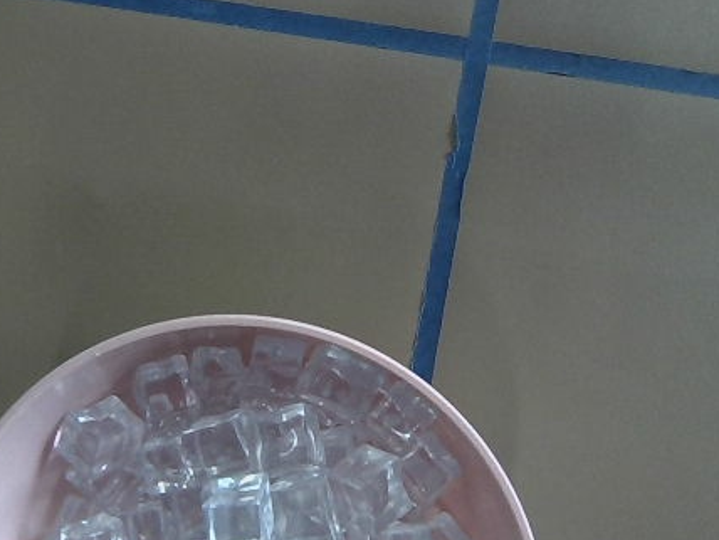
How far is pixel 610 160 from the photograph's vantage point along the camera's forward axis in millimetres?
340

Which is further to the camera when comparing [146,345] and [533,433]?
[533,433]

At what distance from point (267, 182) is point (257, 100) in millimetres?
37

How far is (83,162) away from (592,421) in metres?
0.253

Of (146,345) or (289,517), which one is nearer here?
(146,345)

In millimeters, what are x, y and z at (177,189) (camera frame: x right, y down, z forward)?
(-81, -36, 343)

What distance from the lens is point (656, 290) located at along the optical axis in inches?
13.50

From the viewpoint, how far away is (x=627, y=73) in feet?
1.109

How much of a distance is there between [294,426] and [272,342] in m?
0.032

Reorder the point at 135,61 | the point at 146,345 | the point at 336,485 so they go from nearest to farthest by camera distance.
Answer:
the point at 146,345 → the point at 336,485 → the point at 135,61

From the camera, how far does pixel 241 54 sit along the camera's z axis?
34.0 cm

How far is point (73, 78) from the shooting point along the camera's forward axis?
341 millimetres

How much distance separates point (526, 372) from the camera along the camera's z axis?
0.345m

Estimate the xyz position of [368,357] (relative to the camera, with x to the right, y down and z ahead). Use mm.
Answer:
(3, 28, 247)

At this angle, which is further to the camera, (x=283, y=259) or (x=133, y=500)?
(x=283, y=259)

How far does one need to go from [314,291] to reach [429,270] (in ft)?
0.168

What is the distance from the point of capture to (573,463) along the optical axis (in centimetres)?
34.7

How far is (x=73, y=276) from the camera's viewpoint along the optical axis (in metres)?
0.346

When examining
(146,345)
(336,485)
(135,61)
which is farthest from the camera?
(135,61)

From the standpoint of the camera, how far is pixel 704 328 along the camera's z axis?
34.4 cm

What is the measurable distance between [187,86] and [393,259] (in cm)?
11.9

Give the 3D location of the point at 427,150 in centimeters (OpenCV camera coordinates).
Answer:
(3.0, -5.2, 34.1)

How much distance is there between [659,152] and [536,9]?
81 millimetres
